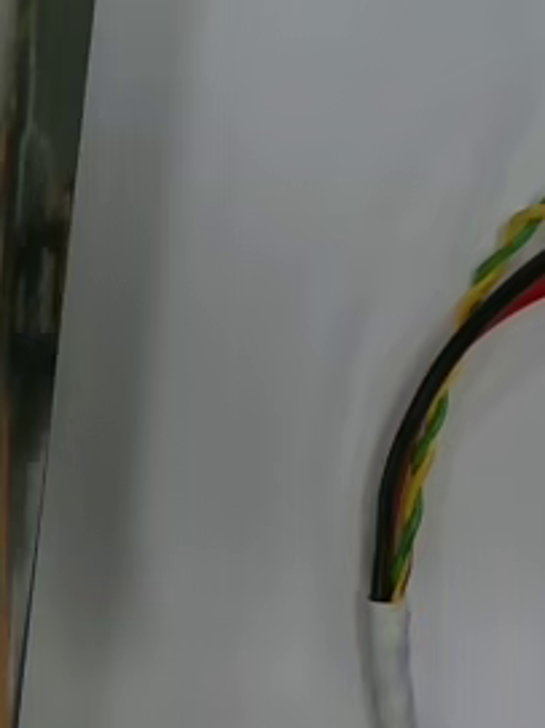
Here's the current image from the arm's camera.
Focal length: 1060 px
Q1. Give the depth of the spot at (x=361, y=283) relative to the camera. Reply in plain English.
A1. Estimated at 11 centimeters.

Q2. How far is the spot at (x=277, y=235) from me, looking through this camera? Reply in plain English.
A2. 11 centimeters.

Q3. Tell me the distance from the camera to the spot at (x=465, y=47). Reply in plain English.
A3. It's 10 centimeters away.

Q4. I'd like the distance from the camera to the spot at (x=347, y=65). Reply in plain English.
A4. Roughly 10 centimeters from the viewpoint.

